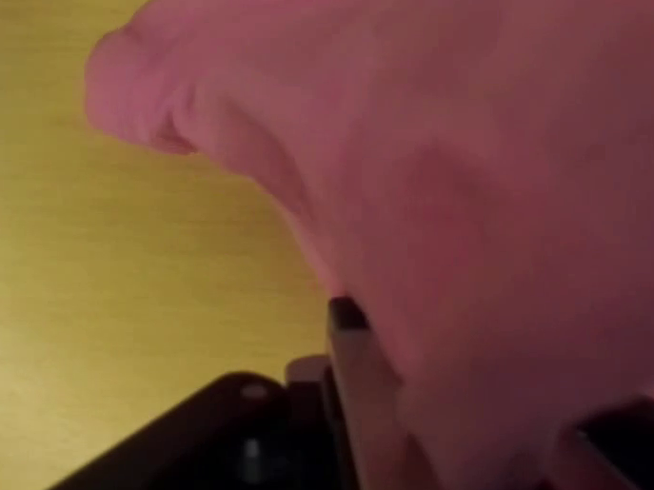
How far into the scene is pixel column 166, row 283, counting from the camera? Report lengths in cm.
30.7 centimetres.

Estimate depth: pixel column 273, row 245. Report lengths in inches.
11.8 inches.

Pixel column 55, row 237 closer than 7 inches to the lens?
No.

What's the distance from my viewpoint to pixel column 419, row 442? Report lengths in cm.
9.9 centimetres.

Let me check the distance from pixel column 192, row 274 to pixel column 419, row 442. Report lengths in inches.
8.6 inches.

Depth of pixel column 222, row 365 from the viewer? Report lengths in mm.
316 millimetres.

